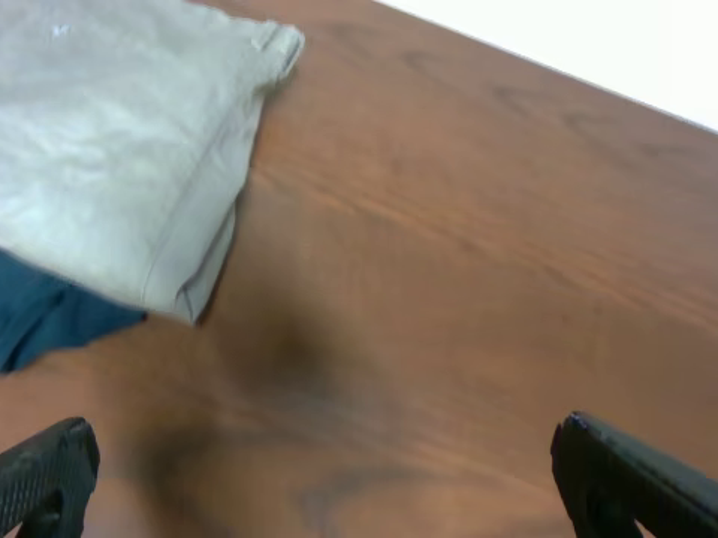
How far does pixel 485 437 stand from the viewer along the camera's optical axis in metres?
0.325

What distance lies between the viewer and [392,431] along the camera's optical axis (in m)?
0.306

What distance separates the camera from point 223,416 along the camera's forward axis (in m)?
0.276

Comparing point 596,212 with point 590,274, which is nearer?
point 590,274

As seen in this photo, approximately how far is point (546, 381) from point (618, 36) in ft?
1.526

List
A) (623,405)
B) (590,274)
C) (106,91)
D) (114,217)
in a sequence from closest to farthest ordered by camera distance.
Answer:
(114,217), (106,91), (623,405), (590,274)

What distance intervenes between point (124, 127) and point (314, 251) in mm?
152

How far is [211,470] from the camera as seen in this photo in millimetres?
259

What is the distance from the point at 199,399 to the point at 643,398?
0.332 m

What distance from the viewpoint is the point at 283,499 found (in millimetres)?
264

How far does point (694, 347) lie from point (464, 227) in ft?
0.741

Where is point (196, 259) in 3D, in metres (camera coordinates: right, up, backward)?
(-0.091, 0.005, -0.266)

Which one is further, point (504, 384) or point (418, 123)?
point (418, 123)

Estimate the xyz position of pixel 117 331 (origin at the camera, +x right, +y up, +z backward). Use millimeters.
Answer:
(-145, -37, -281)

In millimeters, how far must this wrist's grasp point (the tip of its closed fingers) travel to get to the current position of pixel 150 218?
205

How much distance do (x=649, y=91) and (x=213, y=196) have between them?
2.019 ft

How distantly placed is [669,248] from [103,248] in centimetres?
51.3

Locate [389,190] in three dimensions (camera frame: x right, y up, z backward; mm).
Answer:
(25, 68, -422)

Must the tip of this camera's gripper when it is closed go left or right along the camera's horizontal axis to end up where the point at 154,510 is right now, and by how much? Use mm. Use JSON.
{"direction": "left", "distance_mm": 97}

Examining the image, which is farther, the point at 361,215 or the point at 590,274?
the point at 590,274

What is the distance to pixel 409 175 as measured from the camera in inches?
17.29

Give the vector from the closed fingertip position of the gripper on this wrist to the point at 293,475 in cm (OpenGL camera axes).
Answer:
(-3.0, -8.3, -17.7)

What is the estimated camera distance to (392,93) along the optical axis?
50.0 cm

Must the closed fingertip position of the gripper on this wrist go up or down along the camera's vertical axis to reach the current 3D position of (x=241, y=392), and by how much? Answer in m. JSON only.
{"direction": "down", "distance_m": 0.040}

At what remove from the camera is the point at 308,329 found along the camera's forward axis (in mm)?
325

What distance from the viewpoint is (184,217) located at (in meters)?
0.270

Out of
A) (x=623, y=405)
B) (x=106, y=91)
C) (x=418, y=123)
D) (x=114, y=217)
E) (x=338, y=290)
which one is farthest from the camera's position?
(x=418, y=123)
